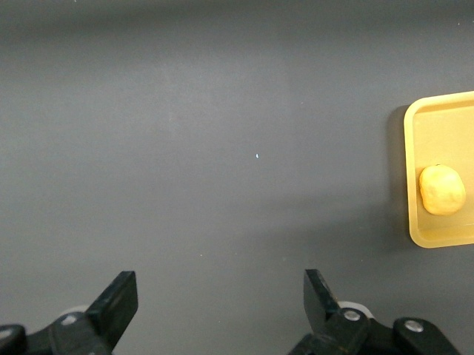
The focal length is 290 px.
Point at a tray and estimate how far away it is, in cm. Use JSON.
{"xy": [438, 121], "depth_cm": 49.9}
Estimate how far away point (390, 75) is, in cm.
49.4
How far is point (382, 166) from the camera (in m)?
0.518
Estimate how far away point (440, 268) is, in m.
0.541
